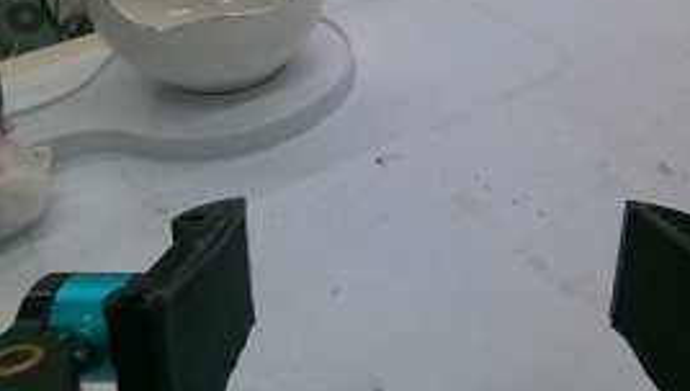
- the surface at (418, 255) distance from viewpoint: 245 millimeters
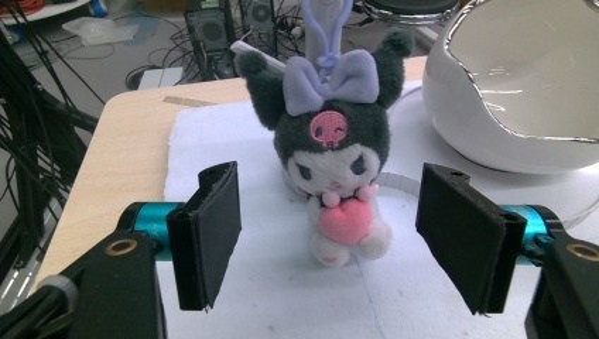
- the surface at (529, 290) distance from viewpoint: 183 millimeters
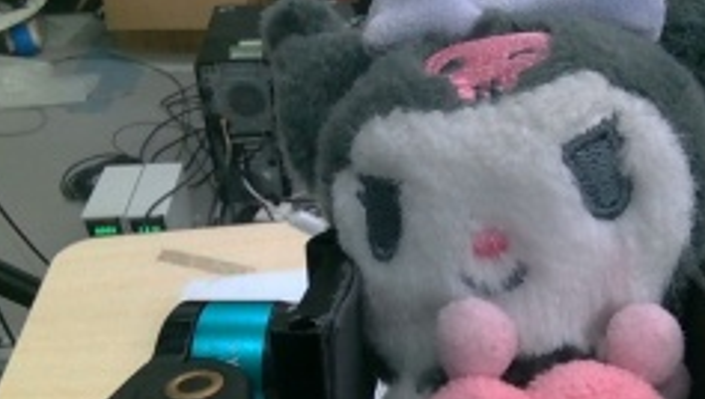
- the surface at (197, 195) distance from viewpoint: 1673 millimeters
